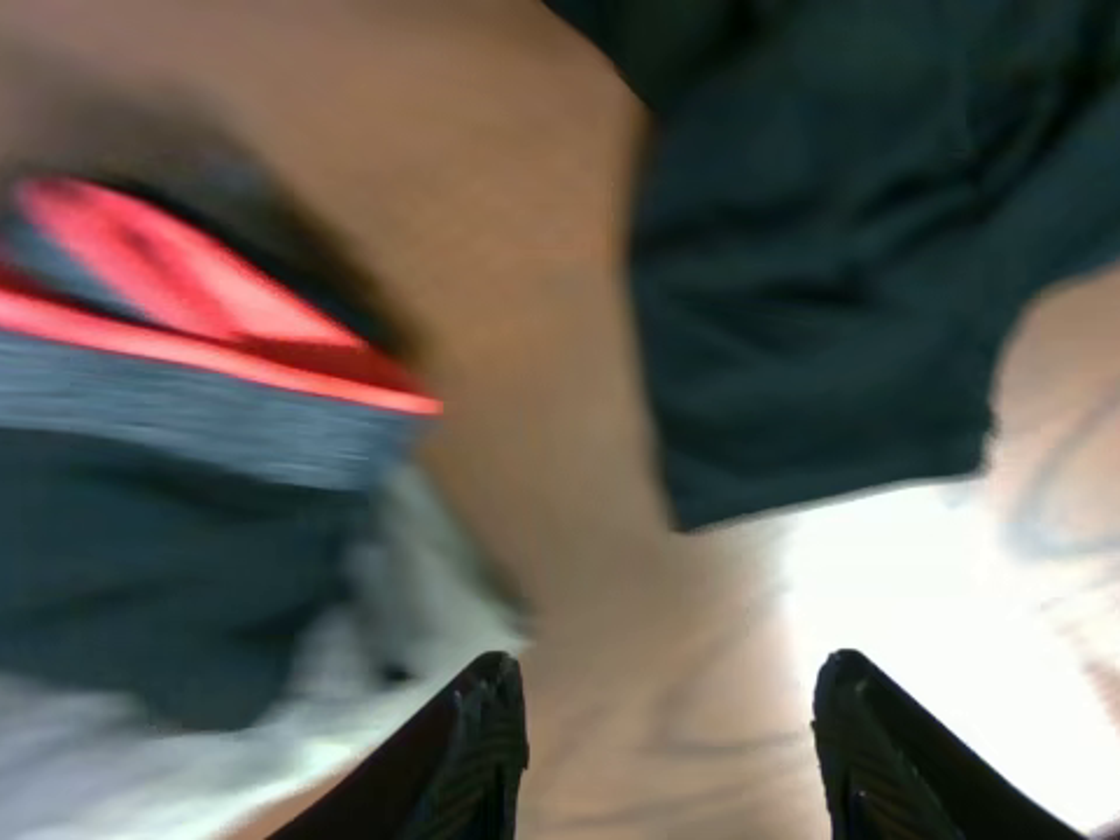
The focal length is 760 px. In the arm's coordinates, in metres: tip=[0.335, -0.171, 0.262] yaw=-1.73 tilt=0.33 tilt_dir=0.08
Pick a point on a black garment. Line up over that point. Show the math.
Black garment: pixel (918, 152)
Spot straight below the gripper: (713, 414)
Error right in the picture: about 0.087 m
Error up in the picture: about 0.118 m
Picture right, in the arm's axes = (cos(yaw), sin(yaw)) = (cos(-1.73), sin(-1.73)) = (-0.159, -0.987)
Picture up, in the arm's axes = (-sin(yaw), cos(yaw)) = (0.987, -0.159)
Move = error right * picture right + error up * picture up = 0.087 * (-0.159, -0.987) + 0.118 * (0.987, -0.159) = (0.103, -0.105) m
New position = tip + move = (0.335, -0.171) + (0.103, -0.105) = (0.438, -0.276) m
Distance to move = sqrt(0.103^2 + (-0.105)^2) = 0.147 m
Lined up to begin with (within 0.02 m)? 0.147 >= 0.02, so no
